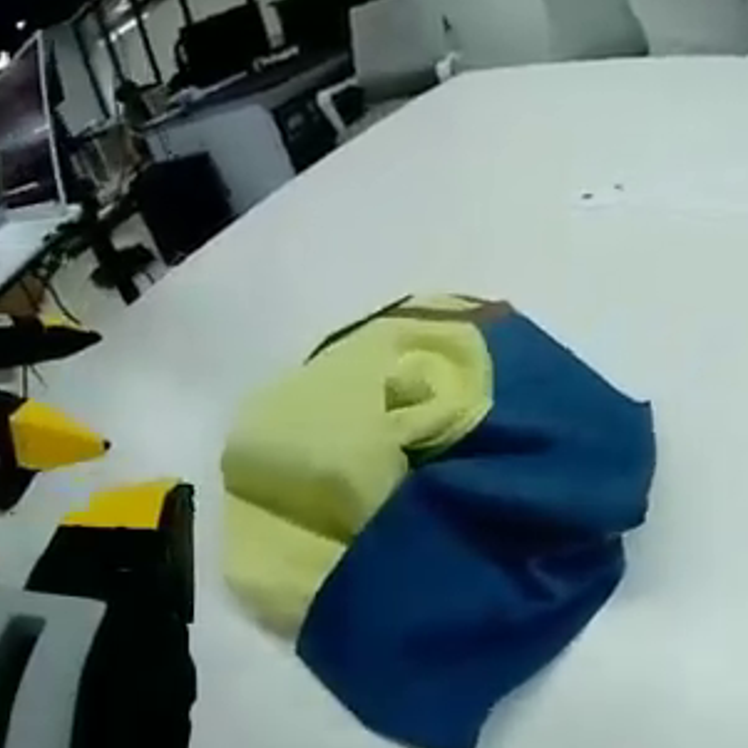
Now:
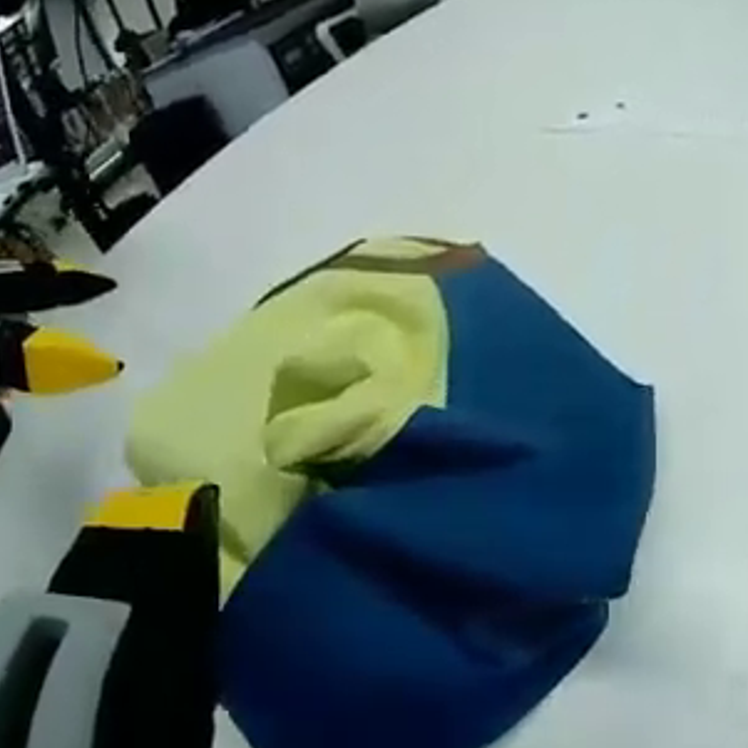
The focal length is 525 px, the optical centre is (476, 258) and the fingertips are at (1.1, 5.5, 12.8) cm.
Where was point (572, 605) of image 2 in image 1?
[602, 544]
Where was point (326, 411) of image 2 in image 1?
[422, 411]
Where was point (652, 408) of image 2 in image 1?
[650, 418]
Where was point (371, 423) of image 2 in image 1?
[455, 420]
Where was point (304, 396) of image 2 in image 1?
[401, 402]
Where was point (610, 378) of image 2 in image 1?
[615, 398]
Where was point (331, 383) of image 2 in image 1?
[411, 398]
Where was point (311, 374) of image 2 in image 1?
[401, 388]
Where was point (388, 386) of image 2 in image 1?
[452, 402]
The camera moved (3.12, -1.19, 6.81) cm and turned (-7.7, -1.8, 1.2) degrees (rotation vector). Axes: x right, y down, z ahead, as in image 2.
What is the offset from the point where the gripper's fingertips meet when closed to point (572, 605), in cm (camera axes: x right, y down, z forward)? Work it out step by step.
In image 1: (602, 544)
Lens distortion: significant, but it mostly cancels in the depth
Without the rotation = (602, 544) rotated by (7.7, 1.8, -1.2) degrees = (616, 457)
Parallax in y = 457 − 605 = -148 px
Pixels from centre = 457 − 258 = 199 px
Depth = (focal length × move down − pixels from centre × move ahead) ÷ parallax = (525 × (-1.19) − 199 × 6.81) ÷ (-148) = (-624.75 − 1355.19) ÷ (-148) = -1979.94 ÷ (-148) = 13.4 cm
Right of the camera ≈ 2.9 cm
Down from the camera ≈ 10.7 cm
From the fingertips = (right, down, depth) − fingertips = (2.9, 10.7, 13.4) − (1.1, 5.5, 12.8) = (1.8, 5.2, 0.6) cm
Between the fingers? no
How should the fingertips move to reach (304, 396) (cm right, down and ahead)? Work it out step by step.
In image 1: (401, 402)
Lens distortion: too large to triangulate
Estimated depth ≈ 16.8 cm
Right of the camera ≈ -5.9 cm
Down from the camera ≈ 4.7 cm
From the fingertips = (right, down, depth) − fingertips = (-5.9, 4.7, 16.8) − (1.1, 5.5, 12.8) = (-7.0, -0.8, 4.0) cm
Between the fingers? no
